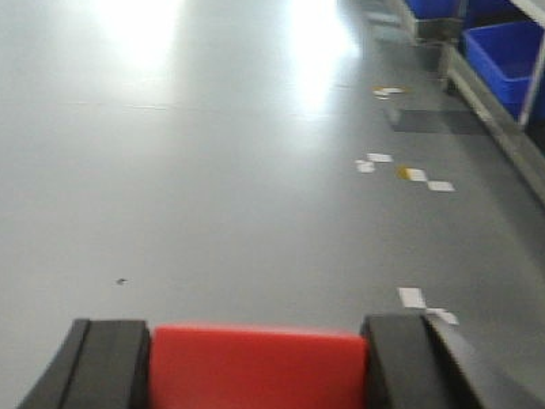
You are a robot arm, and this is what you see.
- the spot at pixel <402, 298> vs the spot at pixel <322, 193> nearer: the spot at pixel <402, 298>
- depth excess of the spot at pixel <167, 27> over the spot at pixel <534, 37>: 0.63 metres
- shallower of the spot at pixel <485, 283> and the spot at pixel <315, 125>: the spot at pixel <485, 283>
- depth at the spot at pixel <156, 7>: 3.14 metres
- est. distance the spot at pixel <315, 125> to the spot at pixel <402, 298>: 0.86 metres
